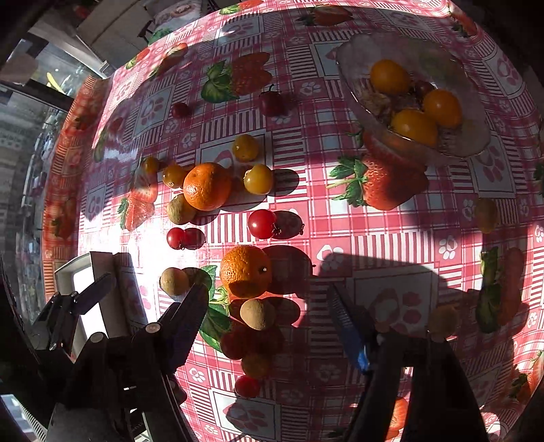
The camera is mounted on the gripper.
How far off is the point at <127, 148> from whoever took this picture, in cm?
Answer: 23.1 centimetres
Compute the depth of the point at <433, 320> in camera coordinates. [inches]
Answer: 4.2 inches
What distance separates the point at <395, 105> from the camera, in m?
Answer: 0.123 metres
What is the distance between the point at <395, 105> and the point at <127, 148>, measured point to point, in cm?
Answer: 32.2 centimetres
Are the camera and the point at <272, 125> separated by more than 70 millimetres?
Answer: yes
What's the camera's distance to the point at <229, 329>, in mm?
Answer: 163 millimetres
